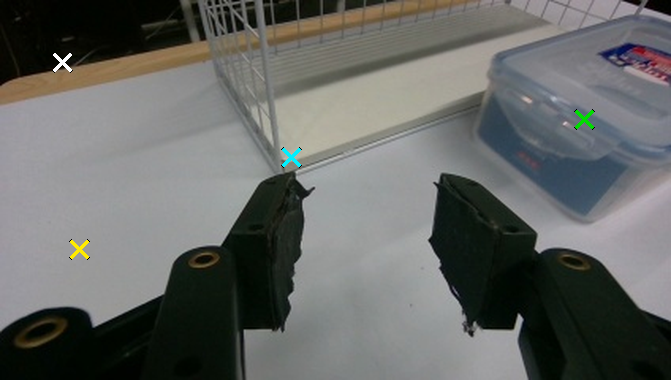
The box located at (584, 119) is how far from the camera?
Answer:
7.6 inches
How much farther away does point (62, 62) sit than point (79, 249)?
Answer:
52.3 inches
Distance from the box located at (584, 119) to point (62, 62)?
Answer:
78.6 inches
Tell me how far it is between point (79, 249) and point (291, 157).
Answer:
5.7 inches
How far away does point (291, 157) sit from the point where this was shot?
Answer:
9.8 inches
